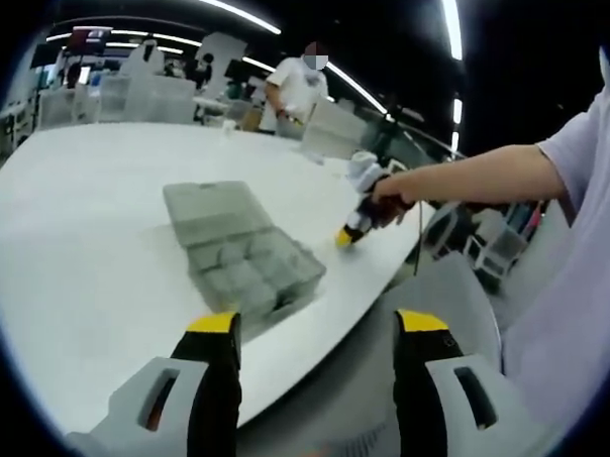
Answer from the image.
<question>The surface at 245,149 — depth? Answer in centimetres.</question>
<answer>89.9</answer>
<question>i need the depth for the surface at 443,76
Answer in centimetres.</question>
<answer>245.7</answer>
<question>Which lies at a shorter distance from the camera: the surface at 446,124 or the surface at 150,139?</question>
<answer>surface at 150,139</answer>
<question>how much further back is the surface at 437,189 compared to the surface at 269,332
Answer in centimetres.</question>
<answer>6.2</answer>
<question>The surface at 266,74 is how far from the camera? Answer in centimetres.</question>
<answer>417.0</answer>
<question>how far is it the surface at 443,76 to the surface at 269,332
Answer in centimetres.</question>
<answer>433.9</answer>
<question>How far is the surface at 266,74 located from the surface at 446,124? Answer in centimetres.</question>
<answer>455.6</answer>
